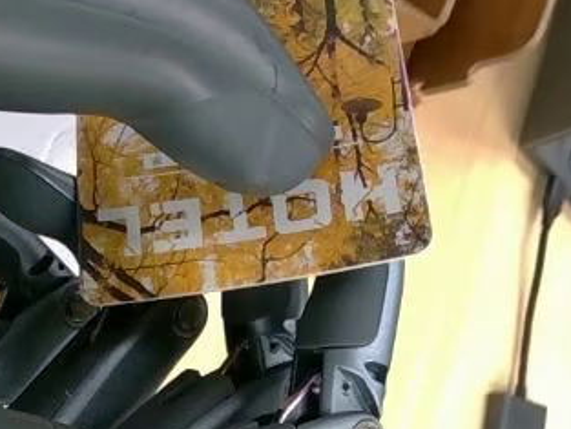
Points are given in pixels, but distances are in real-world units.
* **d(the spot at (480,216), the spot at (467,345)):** 0.081 metres
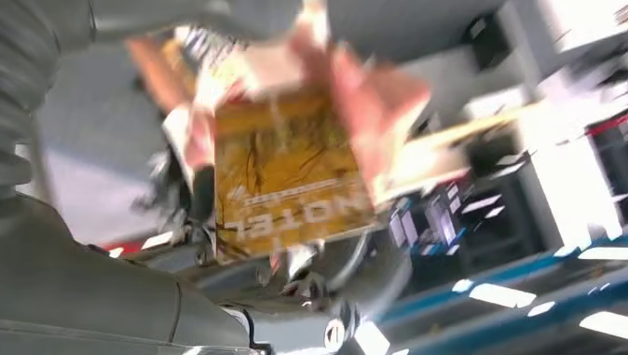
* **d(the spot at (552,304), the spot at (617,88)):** 2.190 metres
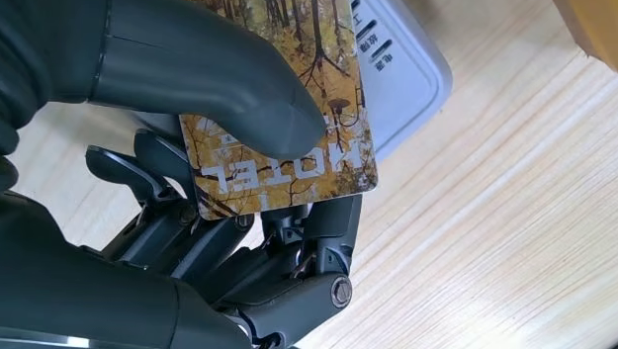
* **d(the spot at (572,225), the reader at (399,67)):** 0.163 metres
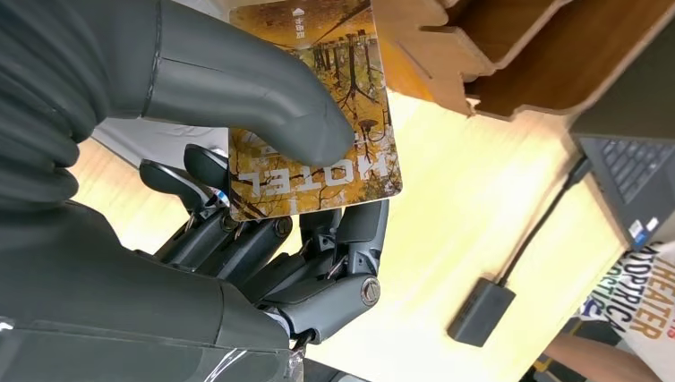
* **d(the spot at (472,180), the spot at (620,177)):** 0.179 metres
